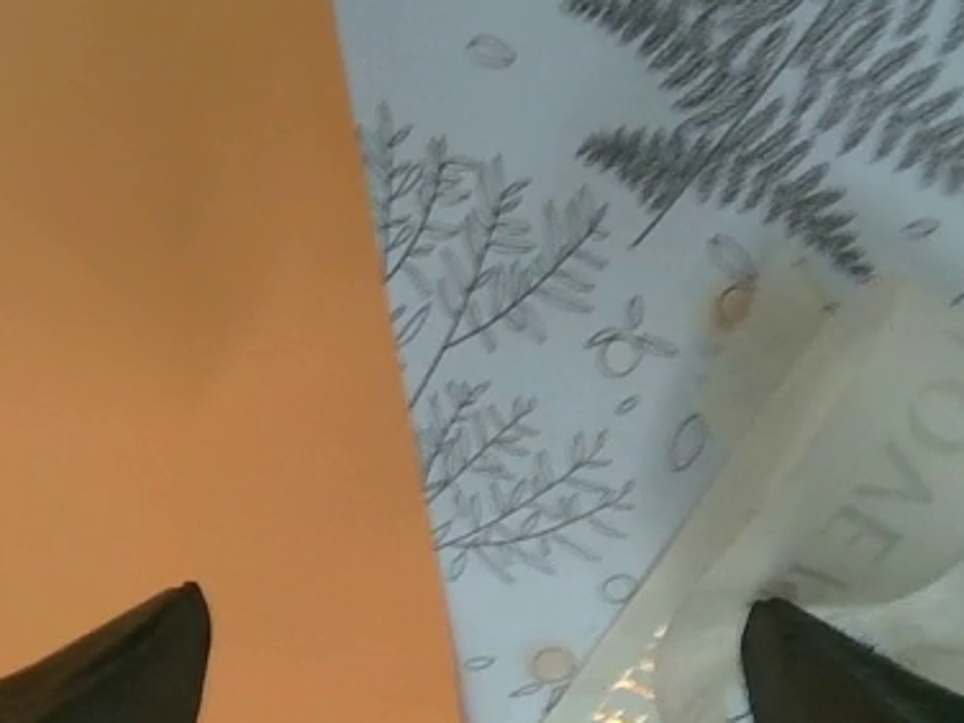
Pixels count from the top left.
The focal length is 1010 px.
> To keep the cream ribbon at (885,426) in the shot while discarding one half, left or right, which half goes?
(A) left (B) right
A
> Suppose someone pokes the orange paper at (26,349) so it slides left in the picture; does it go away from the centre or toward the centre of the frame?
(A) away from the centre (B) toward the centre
A
